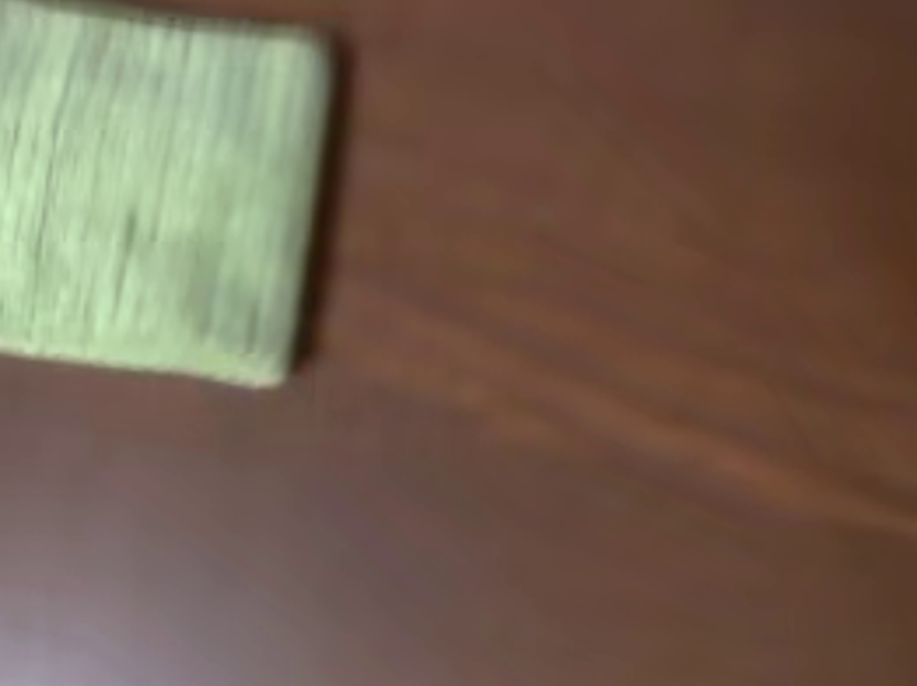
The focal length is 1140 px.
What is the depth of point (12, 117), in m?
0.421
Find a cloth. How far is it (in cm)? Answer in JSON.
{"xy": [57, 197], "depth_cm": 42.0}
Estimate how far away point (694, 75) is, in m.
0.444
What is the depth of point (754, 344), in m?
0.433
